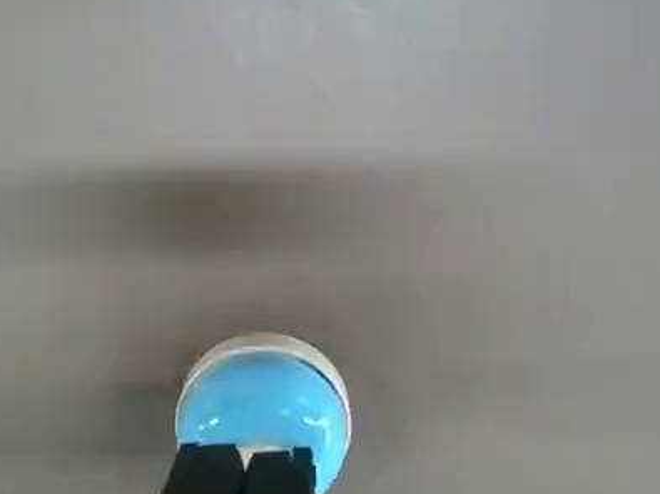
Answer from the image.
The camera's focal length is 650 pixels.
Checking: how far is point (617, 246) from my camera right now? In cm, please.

around 23.1 cm

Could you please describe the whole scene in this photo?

A glossy light-blue domed object with a pale rim sits near the bottom of the view, with two black gripper fingertips in front of it. The background is a plain greyish-brown surface, with soft, blurry shadows across it.

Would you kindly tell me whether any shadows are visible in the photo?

Yes, there are blurry shadows.

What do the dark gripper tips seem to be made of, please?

Possibly black plastic or rubber.

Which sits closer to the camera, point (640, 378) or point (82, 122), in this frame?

point (82, 122)

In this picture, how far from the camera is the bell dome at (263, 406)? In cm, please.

around 20.3 cm

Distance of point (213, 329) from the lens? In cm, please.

around 22.6 cm

